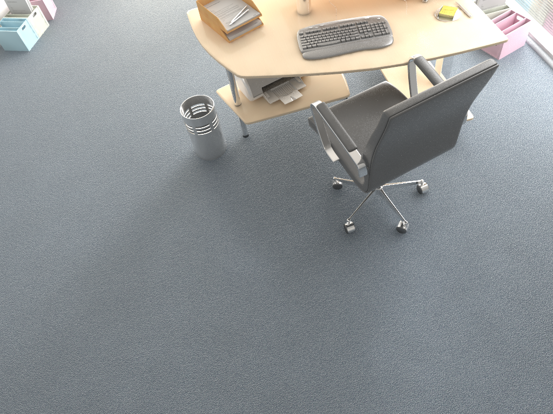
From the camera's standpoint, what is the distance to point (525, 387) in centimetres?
208

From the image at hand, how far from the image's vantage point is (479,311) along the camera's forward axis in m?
2.30

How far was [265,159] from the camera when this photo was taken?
303cm

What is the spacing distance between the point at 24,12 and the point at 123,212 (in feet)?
7.85

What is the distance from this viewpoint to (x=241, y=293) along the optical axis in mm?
2508

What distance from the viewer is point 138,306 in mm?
2538

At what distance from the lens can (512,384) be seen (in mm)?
2094

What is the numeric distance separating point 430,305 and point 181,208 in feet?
4.95

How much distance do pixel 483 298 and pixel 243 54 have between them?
1.72 metres

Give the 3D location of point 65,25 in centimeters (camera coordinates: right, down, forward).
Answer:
(-187, -161, 423)

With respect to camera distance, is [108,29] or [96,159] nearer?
[96,159]

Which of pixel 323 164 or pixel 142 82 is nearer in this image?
pixel 323 164

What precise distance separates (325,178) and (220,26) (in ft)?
3.42

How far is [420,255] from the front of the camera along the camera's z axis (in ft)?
8.23

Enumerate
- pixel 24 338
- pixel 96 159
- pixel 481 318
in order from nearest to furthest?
pixel 481 318 < pixel 24 338 < pixel 96 159

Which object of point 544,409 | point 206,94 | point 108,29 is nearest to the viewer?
point 544,409

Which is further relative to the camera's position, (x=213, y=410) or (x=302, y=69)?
(x=302, y=69)

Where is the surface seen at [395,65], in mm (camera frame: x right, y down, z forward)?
(571, -682, 2305)

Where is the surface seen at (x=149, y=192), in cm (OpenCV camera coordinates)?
(-79, -9, 299)

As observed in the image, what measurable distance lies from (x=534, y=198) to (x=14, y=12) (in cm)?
427

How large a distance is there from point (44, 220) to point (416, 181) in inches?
88.7

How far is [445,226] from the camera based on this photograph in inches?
102

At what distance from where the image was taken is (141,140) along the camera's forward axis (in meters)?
3.27
